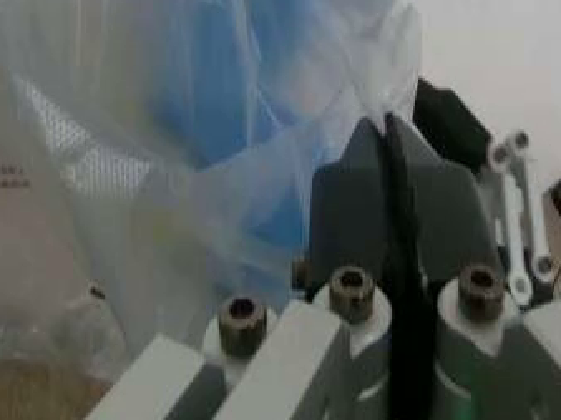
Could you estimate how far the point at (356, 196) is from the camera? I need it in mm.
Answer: roughly 110 mm
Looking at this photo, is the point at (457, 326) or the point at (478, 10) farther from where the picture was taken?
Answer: the point at (478, 10)
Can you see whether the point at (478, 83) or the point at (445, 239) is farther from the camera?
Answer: the point at (478, 83)
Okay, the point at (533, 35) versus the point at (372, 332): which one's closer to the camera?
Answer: the point at (372, 332)
